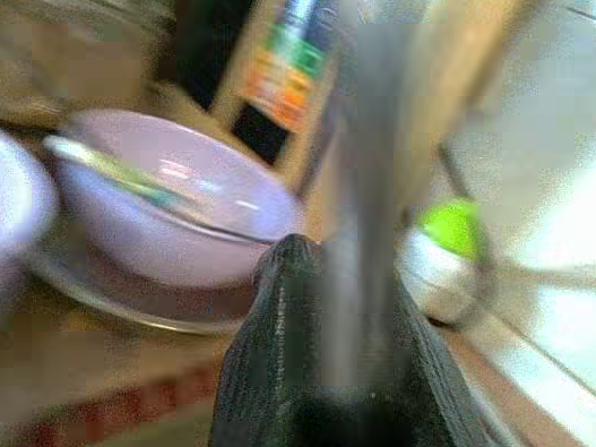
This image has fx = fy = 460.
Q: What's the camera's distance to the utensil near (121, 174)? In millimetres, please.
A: 221 mm
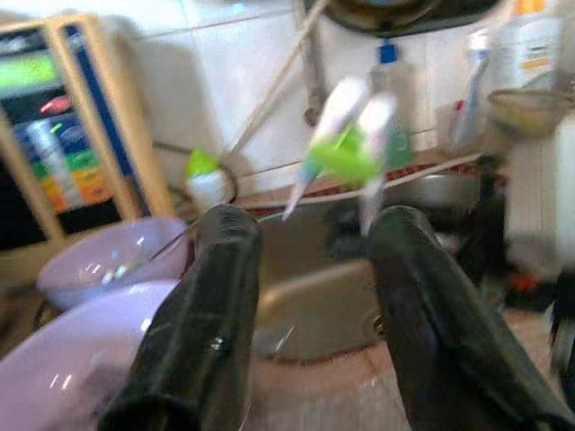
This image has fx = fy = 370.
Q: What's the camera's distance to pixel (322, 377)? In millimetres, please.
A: 260 mm
